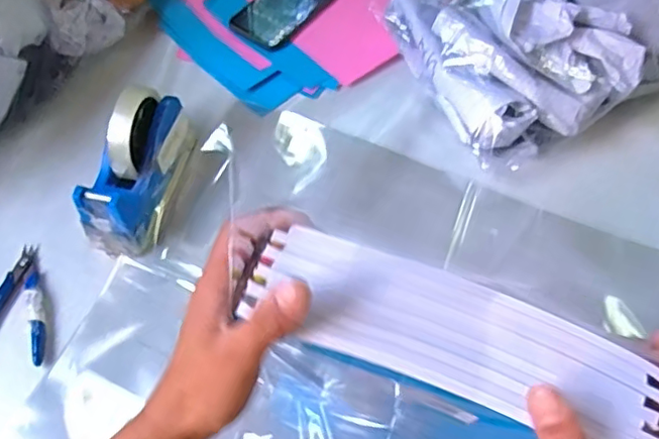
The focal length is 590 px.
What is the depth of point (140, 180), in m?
0.557
